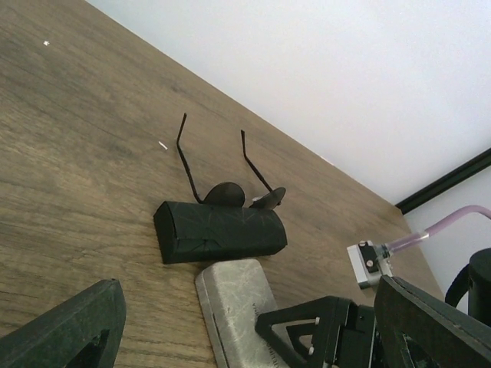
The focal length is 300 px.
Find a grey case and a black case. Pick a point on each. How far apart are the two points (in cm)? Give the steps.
Grey case: pixel (234, 291), depth: about 27.7 cm
Black case: pixel (195, 233), depth: about 28.7 cm
Offset in the image plane: about 6.5 cm
Depth offset = 28.7 - 27.7 = 1.0 cm
Distance = sqrt(offset in the image plane^2 + depth offset^2) = sqrt(6.5^2 + 1.0^2) = 6.6 cm
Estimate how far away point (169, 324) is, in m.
0.26
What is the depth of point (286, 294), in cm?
37.1
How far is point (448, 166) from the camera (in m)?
0.82
